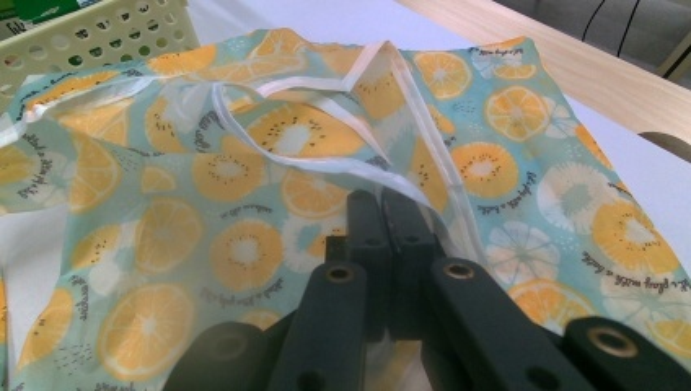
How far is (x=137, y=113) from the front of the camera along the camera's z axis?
0.178 metres

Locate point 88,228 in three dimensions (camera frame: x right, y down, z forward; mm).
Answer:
(-138, 18, 189)

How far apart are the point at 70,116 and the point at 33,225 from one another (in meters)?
0.112

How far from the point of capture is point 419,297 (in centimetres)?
8.0

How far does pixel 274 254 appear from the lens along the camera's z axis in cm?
16.9

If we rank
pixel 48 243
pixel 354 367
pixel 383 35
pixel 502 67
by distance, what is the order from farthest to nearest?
1. pixel 383 35
2. pixel 502 67
3. pixel 48 243
4. pixel 354 367

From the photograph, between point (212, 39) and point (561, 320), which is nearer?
point (561, 320)

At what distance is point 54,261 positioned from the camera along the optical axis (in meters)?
0.223

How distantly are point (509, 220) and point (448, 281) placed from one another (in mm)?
165

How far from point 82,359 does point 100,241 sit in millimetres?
58

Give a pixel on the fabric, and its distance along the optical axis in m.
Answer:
[316,194], 0.166 m

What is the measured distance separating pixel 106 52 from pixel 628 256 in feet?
1.197

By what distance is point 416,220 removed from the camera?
91 millimetres

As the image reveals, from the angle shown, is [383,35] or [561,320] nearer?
[561,320]

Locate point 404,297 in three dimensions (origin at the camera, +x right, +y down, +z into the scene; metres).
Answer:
(0.014, 0.023, 0.081)

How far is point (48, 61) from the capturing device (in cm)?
23.7

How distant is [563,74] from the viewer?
31.5cm

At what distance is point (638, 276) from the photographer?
189 millimetres
